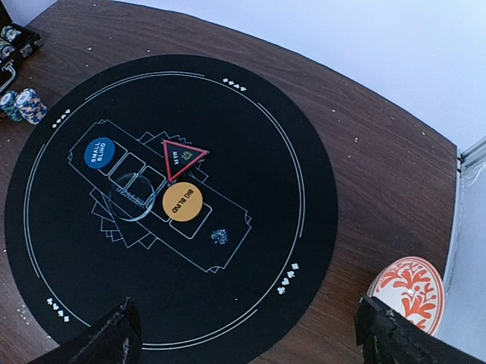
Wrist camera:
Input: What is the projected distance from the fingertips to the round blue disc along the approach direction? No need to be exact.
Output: 0.24 m.
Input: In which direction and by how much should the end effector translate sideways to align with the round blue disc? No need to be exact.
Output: Left: 0.20 m.
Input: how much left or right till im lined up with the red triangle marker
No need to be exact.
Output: Left: 0.09 m.
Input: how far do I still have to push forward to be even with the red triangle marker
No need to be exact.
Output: 0.24 m.
